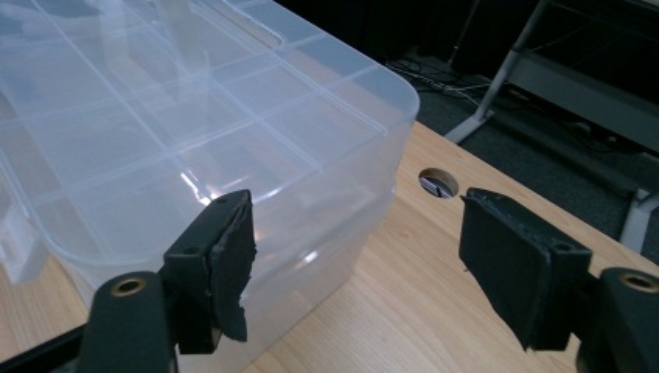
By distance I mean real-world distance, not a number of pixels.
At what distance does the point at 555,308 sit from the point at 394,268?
25.4cm

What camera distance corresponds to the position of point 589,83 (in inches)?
52.31

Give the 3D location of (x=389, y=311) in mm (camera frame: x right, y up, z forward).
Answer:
(52, -106, 287)

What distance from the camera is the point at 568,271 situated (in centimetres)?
6.5

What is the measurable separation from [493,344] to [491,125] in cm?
163.8

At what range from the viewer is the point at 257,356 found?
0.815ft

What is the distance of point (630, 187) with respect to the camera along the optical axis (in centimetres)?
151.1

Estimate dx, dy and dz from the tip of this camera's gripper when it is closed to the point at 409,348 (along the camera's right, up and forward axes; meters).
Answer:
(0.056, -0.123, 0.156)

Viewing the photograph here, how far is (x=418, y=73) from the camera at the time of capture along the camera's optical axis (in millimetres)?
1933

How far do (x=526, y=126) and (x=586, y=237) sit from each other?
5.156 feet

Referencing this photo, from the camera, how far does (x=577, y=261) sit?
6.5 centimetres

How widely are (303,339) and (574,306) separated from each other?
227 mm

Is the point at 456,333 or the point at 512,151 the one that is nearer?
the point at 456,333

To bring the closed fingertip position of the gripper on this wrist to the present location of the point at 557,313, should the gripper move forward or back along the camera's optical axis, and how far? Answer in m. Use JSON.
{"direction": "back", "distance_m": 0.044}

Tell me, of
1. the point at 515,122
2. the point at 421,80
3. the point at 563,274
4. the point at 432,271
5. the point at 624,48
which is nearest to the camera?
the point at 563,274

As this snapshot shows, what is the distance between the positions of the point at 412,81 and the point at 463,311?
1750mm

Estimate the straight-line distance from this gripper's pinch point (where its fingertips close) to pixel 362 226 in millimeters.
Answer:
108

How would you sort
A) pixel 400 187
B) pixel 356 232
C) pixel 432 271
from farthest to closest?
pixel 400 187 > pixel 432 271 > pixel 356 232

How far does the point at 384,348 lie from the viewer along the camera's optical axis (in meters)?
0.27

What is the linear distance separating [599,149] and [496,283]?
2.08m

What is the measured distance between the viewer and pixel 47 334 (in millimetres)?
238

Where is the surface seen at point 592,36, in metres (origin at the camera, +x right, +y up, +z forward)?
(1.136, 0.646, 1.443)

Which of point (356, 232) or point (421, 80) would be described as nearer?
point (356, 232)

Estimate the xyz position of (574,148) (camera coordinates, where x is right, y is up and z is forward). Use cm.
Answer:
(121.4, 18.8, 165.8)

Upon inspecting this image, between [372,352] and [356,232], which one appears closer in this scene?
[356,232]

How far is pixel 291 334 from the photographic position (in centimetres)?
26.3

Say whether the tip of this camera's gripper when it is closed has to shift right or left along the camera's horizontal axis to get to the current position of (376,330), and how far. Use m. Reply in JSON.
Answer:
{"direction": "right", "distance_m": 0.030}
